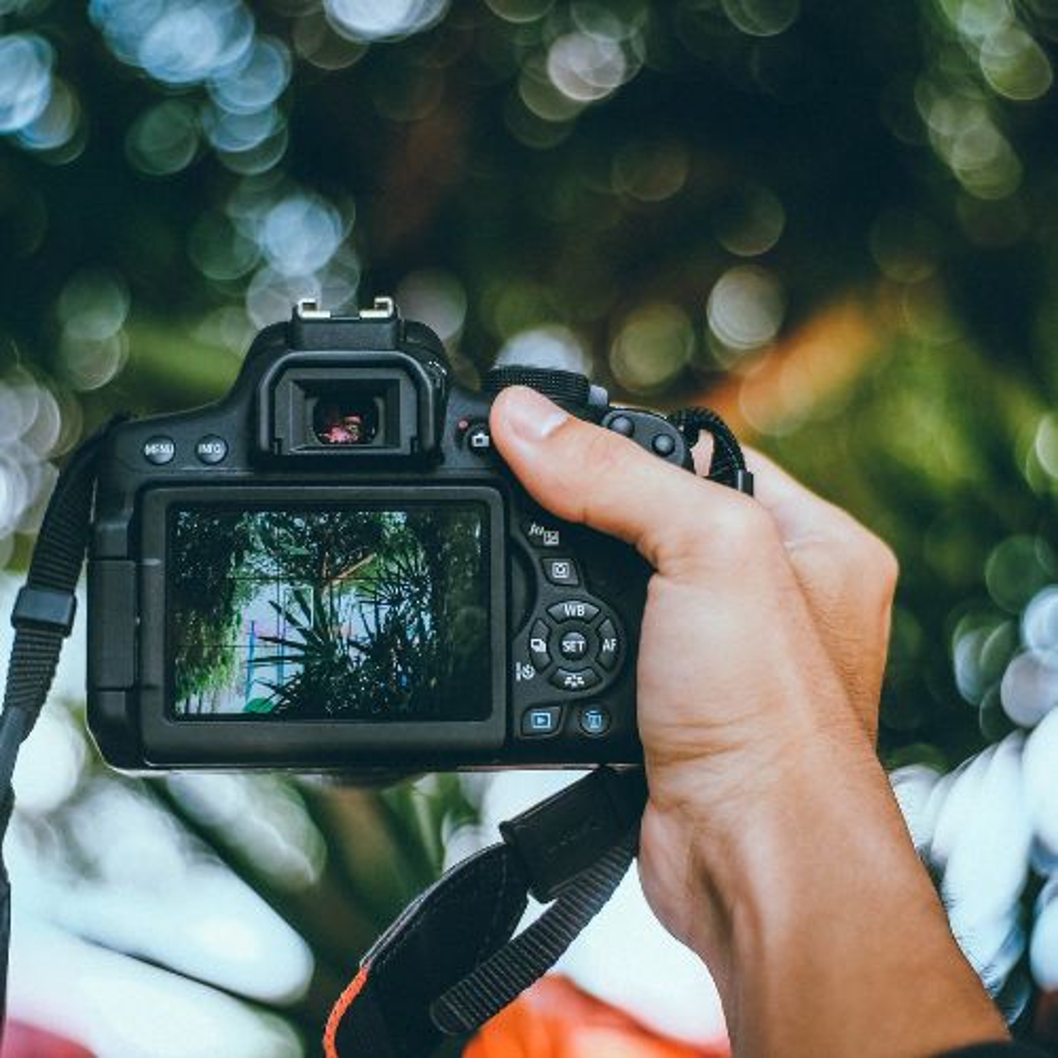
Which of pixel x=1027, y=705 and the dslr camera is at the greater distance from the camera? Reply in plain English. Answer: It would be pixel x=1027, y=705.
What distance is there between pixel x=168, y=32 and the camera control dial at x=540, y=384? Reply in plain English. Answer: approx 21.0 centimetres
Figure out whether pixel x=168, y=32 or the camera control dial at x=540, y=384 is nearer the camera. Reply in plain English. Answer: The camera control dial at x=540, y=384.
